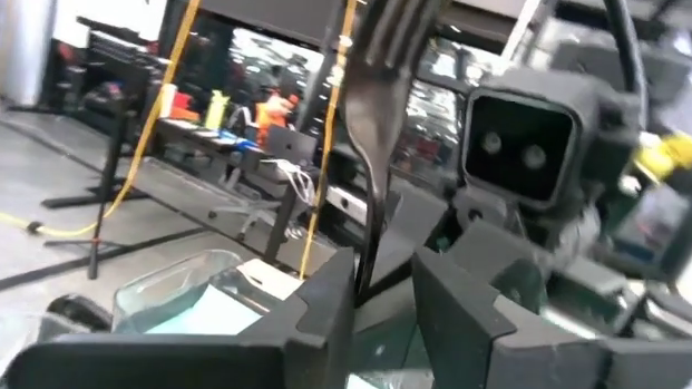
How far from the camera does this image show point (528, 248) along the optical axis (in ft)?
0.418

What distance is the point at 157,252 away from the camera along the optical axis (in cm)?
222.9

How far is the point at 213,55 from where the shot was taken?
11.989 ft

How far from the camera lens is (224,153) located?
6.336ft

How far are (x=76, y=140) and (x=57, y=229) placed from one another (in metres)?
2.060

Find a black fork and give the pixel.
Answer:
[372,61]

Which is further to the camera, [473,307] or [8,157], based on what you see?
[8,157]

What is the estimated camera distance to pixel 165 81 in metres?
2.019

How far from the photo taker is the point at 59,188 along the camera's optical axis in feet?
8.472

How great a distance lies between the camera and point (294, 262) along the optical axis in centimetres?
252.1

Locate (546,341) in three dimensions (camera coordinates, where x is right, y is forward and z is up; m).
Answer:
(0.031, 0.055, -0.023)

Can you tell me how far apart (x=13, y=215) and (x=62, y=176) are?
81.3cm

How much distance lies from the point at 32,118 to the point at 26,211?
2363 millimetres

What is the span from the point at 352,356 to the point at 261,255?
2587mm

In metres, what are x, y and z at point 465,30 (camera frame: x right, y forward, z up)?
(1.039, 3.134, 1.427)

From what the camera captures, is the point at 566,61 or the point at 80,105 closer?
the point at 566,61

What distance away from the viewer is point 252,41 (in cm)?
356.9

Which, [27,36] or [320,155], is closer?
[320,155]
